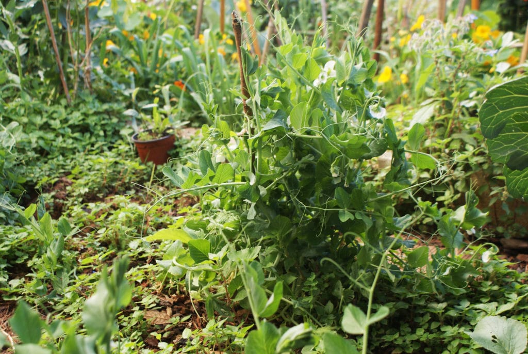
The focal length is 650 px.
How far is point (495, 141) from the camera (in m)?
1.864
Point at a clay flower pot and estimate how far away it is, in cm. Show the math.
Pixel: (154, 148)
Edge pixels: (137, 149), (174, 146)
Span in pixels = sqrt((174 - 137)**2 + (149 - 146)**2) = 37 px
True span ~ 15.1 cm
Depth = focal length * true span / span in pixels = 650 * 15.1 / 37 = 265.3 cm
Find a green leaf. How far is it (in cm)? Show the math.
Pixel: (169, 236)
Edge pixels: (145, 238), (190, 236)
Span in pixels = sqrt((190 - 145)**2 + (238 - 236)**2) = 45 px
True span ~ 12.8 cm
Depth = focal length * true span / span in pixels = 650 * 12.8 / 45 = 184.9 cm
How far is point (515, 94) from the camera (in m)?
1.773
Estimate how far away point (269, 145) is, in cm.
176.3
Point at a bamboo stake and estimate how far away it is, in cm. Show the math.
Pixel: (241, 64)
Edge pixels: (233, 11), (248, 115)
Span in pixels = sqrt((248 - 233)**2 + (115 - 11)**2) = 105 px
True span ~ 29.2 cm
Depth = focal length * true span / span in pixels = 650 * 29.2 / 105 = 180.8 cm
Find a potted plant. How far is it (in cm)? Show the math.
Pixel: (153, 132)
Edge pixels: (156, 164), (162, 89)
Span in pixels = sqrt((162 - 156)**2 + (164 - 89)**2) = 75 px
True span ~ 31.7 cm
Depth = focal length * true span / span in pixels = 650 * 31.7 / 75 = 274.7 cm
